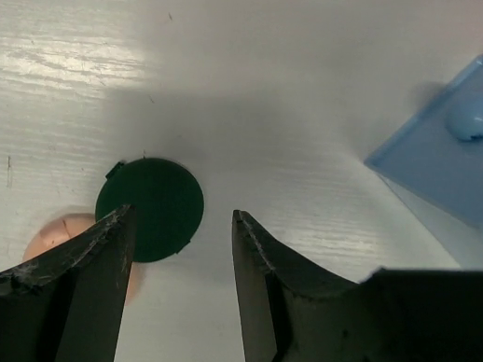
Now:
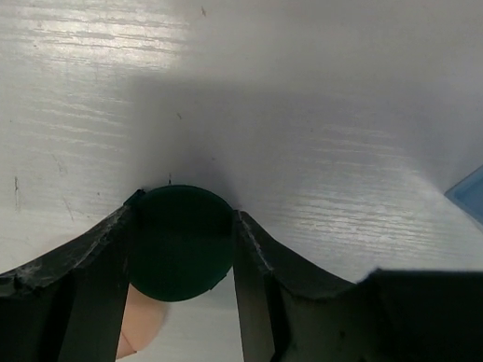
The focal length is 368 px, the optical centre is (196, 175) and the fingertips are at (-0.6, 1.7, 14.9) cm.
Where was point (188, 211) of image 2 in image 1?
[160, 179]
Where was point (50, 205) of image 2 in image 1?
[39, 180]
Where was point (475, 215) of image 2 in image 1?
[387, 178]
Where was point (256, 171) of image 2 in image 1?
[215, 145]
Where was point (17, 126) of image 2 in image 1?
[12, 111]
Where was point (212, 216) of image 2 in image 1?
[180, 183]
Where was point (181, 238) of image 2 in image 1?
[154, 202]
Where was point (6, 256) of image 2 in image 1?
out of view
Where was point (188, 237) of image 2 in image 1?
[160, 201]
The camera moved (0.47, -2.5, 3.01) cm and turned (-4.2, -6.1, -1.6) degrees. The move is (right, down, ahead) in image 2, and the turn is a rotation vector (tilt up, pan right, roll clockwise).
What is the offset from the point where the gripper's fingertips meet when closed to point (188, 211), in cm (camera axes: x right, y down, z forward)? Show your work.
Match in image 1: (160, 179)
Lens distortion: small
Without the rotation = (160, 179) rotated by (4.2, 6.1, 1.6) degrees = (200, 152)
Shift in y = 152 - 211 = -59 px
Pixels from centre = 152 - 175 = -23 px
Depth = (focal length × move down - pixels from centre × move ahead) / shift = (368 × (-2.5) - (-23) × 3.01) / (-59) = (-920 - (-69.23)) / (-59) = -850.77 / (-59) = 14.4 cm
Right of the camera = (x - centre x) × depth / focal length = (188 - 196) × 14.4 / 368 = -0.3 cm
Down from the camera = (y - centre y) × depth / focal length = (211 - 175) × 14.4 / 368 = 1.4 cm
Offset = (right, down, depth) - fingertips = (-0.3, 1.4, 14.4) - (-0.6, 1.7, 14.9) = (0.3, -0.3, -0.5) cm
Is that point where the fingertips would close? yes
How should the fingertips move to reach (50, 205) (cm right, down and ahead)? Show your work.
Match in image 1: (39, 180)
Lens distortion: small
Without the rotation = (39, 180) rotated by (4.2, 6.1, 1.6) degrees = (83, 150)
Shift in y = 150 - 205 = -55 px
Pixels from centre = 150 - 175 = -25 px
Depth = (focal length × move down - pixels from centre × move ahead) / shift = (368 × (-2.5) - (-25) × 3.01) / (-55) = (-920 - (-75.25)) / (-55) = -844.75 / (-55) = 15.4 cm
Right of the camera = (x - centre x) × depth / focal length = (50 - 196) × 15.4 / 368 = -6.1 cm
Down from the camera = (y - centre y) × depth / focal length = (205 - 175) × 15.4 / 368 = 1.3 cm
Offset = (right, down, depth) - fingertips = (-6.1, 1.3, 15.4) - (-0.6, 1.7, 14.9) = (-5.5, -0.4, 0.5) cm
Is that point where the fingertips would close? no
